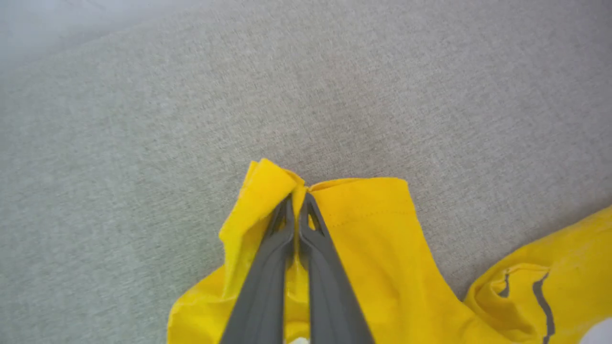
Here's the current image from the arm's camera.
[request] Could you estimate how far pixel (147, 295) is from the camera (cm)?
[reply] 11.2 centimeters
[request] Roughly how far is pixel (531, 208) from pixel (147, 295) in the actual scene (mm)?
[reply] 225 millimeters
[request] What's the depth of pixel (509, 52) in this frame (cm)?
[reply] 16.5 centimeters
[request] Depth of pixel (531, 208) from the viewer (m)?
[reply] 0.141 meters
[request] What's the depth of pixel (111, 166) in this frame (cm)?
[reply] 12.2 centimeters
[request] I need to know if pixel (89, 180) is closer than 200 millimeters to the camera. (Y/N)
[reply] Y
